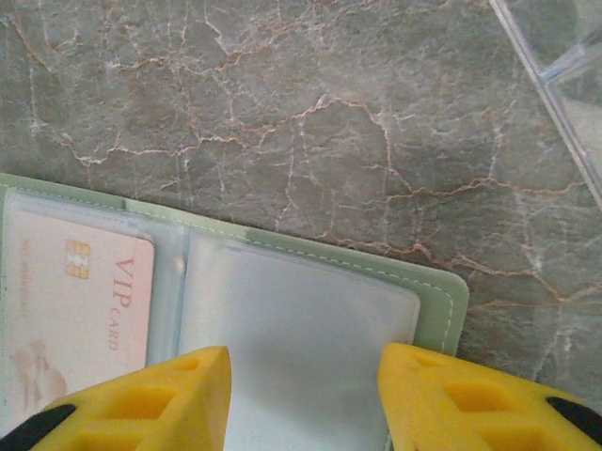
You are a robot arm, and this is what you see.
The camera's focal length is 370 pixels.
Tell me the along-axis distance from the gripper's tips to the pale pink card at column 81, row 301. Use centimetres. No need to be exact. 3 centimetres.
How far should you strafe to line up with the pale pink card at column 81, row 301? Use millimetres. 76 millimetres left.
